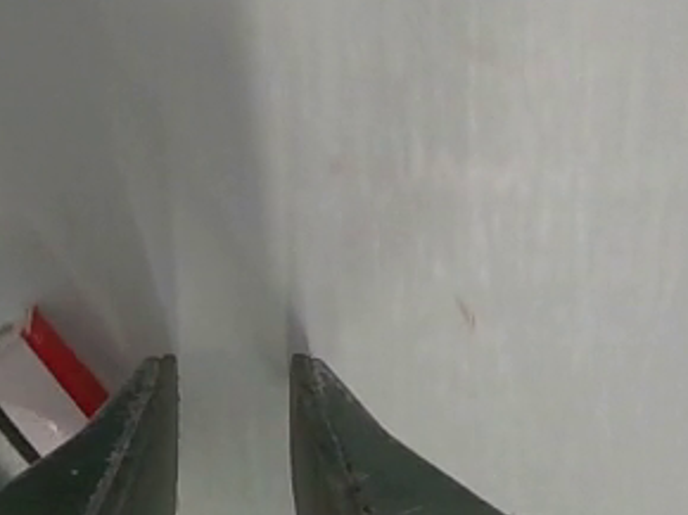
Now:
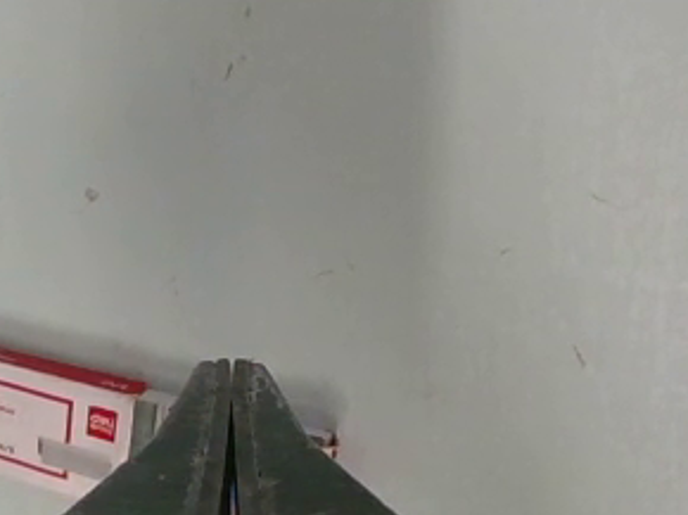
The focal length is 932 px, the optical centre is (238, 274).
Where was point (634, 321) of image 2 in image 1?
[561, 240]
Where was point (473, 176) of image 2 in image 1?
[289, 33]
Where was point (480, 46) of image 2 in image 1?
out of view
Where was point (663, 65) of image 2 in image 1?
out of view
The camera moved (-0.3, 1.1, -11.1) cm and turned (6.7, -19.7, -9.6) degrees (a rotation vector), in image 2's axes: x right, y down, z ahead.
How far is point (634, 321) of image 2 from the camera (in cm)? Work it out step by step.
In image 1: (561, 240)
Lens distortion: small
With the camera's turn undone = (561, 240) rotated by (-6.7, 19.7, 9.6) degrees = (982, 452)
Parallax in x = 982 − 634 = 348 px
Pixels from centre = 982 − 238 = 744 px
Depth = (focal length × move right − pixels from centre × move ahead) / parallax = (932 × (-0.3) − 744 × (-11.1)) / 348 = (-279.6 − (-8258.4)) / 348 = 7978.8 / 348 = 22.9 cm
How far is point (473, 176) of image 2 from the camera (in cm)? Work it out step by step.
In image 1: (289, 33)
Lens distortion: small
With the camera's turn undone = (289, 33) rotated by (-6.7, 19.7, 9.6) degrees = (658, 172)
Parallax in x = 658 − 473 = 185 px
Pixels from centre = 658 − 238 = 420 px
Depth = (focal length × move right − pixels from centre × move ahead) / parallax = (932 × (-0.3) − 420 × (-11.1)) / 185 = (-279.6 − (-4662)) / 185 = 4382.4 / 185 = 23.7 cm
